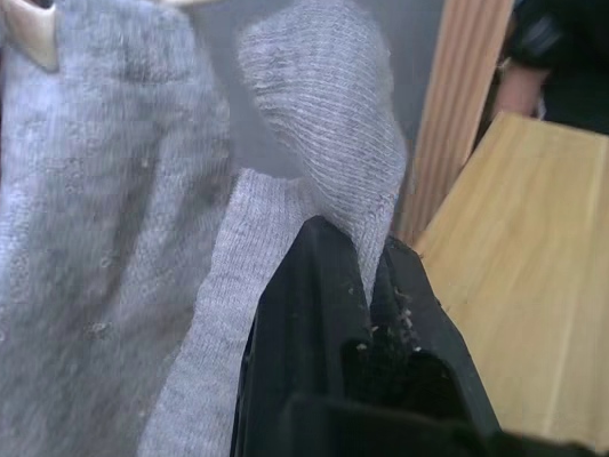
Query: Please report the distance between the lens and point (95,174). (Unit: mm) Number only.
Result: 76
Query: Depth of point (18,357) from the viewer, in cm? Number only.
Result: 7
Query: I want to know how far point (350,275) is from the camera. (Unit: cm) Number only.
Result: 7
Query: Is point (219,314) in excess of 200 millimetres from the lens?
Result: no
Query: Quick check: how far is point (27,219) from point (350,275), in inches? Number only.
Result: 2
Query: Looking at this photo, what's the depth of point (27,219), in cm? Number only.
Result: 7
